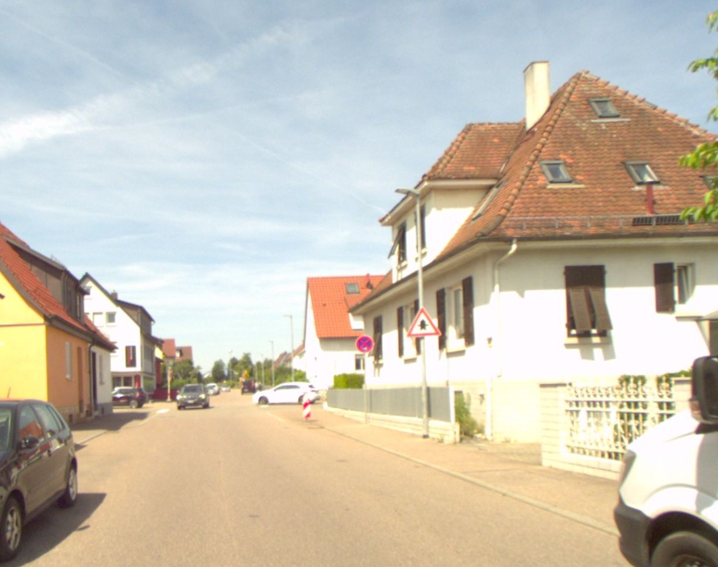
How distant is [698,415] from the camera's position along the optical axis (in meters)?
3.39

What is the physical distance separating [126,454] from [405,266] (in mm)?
11644

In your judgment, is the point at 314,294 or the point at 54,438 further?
the point at 314,294

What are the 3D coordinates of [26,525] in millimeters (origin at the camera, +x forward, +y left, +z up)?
(5146, 3196, -2307)

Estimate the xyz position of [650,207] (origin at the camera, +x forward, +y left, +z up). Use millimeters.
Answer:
(17273, -6506, 1599)

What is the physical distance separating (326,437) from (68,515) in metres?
11.9

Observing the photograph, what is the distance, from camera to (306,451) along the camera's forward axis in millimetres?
14406

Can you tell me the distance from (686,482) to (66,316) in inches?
888

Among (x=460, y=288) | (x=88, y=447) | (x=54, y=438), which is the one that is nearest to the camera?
(x=54, y=438)

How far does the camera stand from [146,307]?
5687 cm

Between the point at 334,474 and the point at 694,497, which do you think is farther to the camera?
the point at 334,474

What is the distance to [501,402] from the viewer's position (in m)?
15.1

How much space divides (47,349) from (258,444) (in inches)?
322

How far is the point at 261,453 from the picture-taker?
13.6 metres

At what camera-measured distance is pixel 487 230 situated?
54.7 feet

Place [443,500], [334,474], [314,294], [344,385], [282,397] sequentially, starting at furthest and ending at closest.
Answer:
[314,294] → [282,397] → [344,385] → [334,474] → [443,500]

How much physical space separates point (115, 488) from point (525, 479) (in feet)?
21.4

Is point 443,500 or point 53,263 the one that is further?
point 53,263

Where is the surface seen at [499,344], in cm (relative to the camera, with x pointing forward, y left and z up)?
(1530, -302, -148)

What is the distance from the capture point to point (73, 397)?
70.6 feet

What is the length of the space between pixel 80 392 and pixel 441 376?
48.3 feet

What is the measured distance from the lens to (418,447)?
48.8 ft

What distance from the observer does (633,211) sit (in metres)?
17.1
